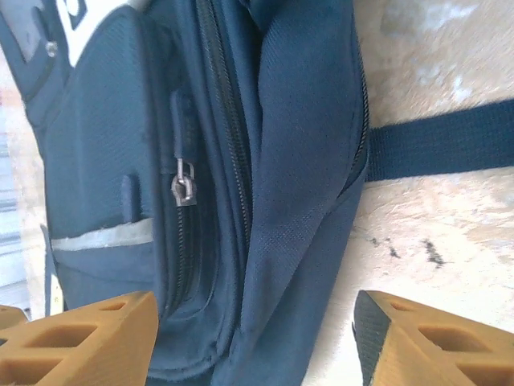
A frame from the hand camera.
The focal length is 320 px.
> Is the zipper located at (207,15) leftwards compared to the claw?
yes
> how far do I still have to push forward to be even with the dark strap located at (470,140)
(in millimetres) Leave out the unit.
47
> gripper axis vs the dark strap located at (470,140): inside 50 millimetres?
no
> In the wrist-mounted camera's picture, how far above or below the tool's aim does the zipper located at (207,15) appear (millimetres)?
78 up
> gripper pushed 50 millimetres where it points... still short of the zipper located at (207,15)?
yes
